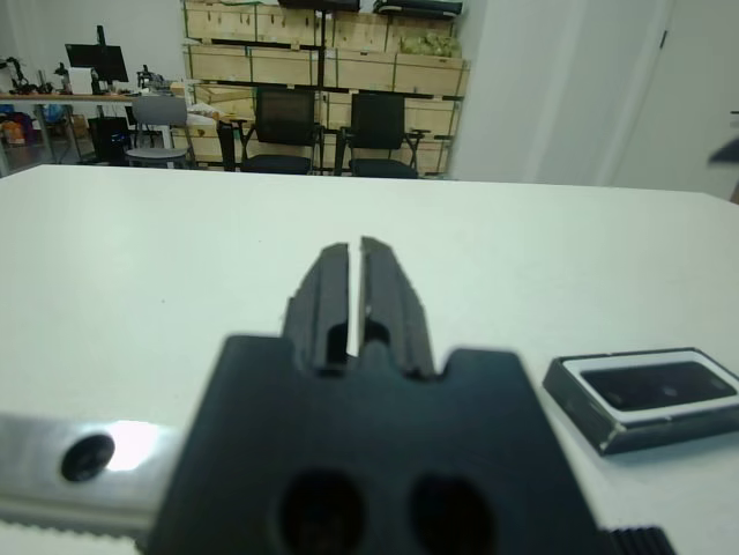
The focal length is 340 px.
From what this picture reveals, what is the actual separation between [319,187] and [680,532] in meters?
0.559

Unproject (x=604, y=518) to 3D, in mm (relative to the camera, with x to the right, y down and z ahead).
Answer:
(107, 100, 139)

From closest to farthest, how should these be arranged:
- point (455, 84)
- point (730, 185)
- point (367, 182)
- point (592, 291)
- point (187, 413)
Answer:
1. point (187, 413)
2. point (592, 291)
3. point (367, 182)
4. point (730, 185)
5. point (455, 84)

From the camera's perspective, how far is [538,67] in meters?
2.465

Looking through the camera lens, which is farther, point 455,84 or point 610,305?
point 455,84

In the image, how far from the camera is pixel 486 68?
2.494 meters

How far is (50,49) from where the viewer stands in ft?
9.401

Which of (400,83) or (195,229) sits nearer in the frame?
(195,229)

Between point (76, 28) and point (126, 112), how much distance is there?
83.9 cm

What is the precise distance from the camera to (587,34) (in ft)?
7.725

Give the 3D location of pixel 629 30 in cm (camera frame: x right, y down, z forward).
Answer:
(198.6, -175.9, 232.7)

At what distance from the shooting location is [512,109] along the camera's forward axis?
2593mm

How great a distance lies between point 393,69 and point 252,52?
1.077 meters

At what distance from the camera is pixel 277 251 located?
352mm

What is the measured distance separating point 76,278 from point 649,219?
757 millimetres

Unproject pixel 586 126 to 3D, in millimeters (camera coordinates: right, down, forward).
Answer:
(1824, -1176, 2609)

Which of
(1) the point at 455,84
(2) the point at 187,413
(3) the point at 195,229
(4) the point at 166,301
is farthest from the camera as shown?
(1) the point at 455,84

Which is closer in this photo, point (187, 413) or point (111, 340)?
point (187, 413)

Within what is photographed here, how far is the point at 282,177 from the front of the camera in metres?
0.637

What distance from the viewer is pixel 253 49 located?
8.397 feet

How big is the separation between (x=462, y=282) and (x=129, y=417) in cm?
26.7

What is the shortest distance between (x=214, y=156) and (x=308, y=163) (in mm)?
801

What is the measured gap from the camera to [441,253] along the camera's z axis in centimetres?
37.0
